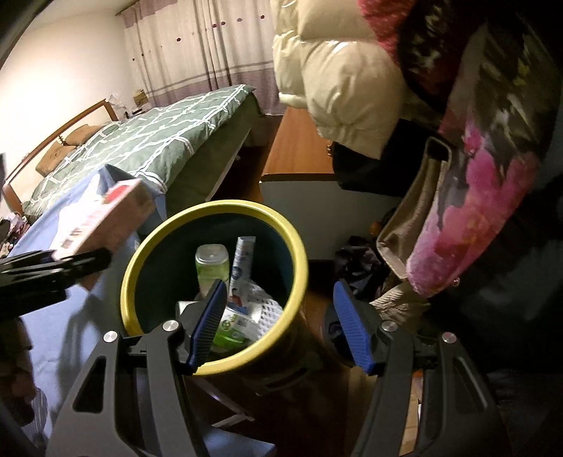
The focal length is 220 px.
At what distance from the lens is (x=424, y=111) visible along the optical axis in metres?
0.150

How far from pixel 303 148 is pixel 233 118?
102.7 centimetres

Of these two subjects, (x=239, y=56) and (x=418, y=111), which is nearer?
(x=418, y=111)

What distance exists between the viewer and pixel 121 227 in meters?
0.163

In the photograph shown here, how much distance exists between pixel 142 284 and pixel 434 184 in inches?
14.58

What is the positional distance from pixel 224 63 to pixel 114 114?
1.710m

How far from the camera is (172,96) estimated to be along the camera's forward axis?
242.9cm

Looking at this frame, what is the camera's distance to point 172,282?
0.300 metres

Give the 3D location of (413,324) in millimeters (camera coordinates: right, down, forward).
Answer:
(206, 145, 262)

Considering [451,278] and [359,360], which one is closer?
[359,360]

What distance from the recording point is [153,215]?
544mm

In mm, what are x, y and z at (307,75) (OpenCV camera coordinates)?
(31, -173, 194)

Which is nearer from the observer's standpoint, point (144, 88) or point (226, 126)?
point (226, 126)

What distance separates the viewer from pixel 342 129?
0.209 meters

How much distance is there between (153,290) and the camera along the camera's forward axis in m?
0.259

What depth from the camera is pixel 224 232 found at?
1.041 ft

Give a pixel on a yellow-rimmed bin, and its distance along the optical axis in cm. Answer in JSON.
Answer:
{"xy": [211, 214], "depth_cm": 30.4}

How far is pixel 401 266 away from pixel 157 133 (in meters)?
1.387
